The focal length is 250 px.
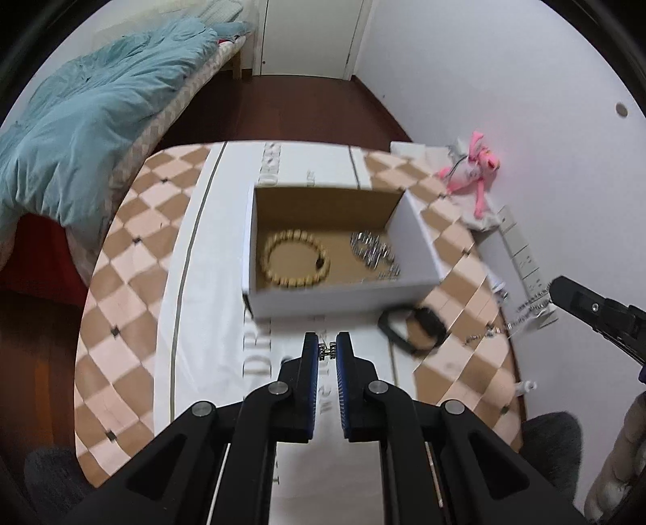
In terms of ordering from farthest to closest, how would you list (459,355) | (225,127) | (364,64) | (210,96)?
(364,64) → (210,96) → (225,127) → (459,355)

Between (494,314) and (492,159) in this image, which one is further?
(492,159)

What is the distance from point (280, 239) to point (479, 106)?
1011 millimetres

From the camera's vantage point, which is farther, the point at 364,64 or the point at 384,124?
the point at 364,64

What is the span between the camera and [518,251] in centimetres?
66.5

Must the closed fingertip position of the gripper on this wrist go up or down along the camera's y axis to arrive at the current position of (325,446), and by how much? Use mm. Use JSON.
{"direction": "down", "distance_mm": 125}

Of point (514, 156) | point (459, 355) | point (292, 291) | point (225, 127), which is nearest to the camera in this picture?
point (292, 291)

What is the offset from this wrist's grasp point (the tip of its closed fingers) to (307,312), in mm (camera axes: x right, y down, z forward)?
(-16, 2, 108)

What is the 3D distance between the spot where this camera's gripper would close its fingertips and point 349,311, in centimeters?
12.5

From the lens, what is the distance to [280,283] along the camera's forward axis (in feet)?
0.85

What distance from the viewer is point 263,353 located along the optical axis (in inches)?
8.90

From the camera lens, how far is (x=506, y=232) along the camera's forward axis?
712 millimetres

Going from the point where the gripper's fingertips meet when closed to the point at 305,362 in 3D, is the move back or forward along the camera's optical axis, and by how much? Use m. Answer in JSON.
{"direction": "back", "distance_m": 0.033}

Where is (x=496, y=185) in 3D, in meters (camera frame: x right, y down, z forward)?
(0.643, -0.334, 0.718)

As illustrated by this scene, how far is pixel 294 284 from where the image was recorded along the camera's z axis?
0.26 metres

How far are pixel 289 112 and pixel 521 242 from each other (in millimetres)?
1452

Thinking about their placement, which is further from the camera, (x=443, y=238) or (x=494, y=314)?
(x=443, y=238)

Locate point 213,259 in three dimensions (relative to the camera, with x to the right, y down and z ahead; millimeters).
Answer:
(-127, -17, 264)

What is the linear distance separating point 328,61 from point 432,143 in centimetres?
151.9

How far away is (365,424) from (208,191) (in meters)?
0.34

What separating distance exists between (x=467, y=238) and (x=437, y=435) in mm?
373

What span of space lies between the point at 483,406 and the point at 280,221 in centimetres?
34.2

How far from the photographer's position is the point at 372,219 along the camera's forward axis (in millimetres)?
308

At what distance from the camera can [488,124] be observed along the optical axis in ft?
2.19

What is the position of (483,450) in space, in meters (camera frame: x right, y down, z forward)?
(0.046, 0.050, 0.046)

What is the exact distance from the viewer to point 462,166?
29.74 inches

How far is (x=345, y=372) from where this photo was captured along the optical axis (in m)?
0.09
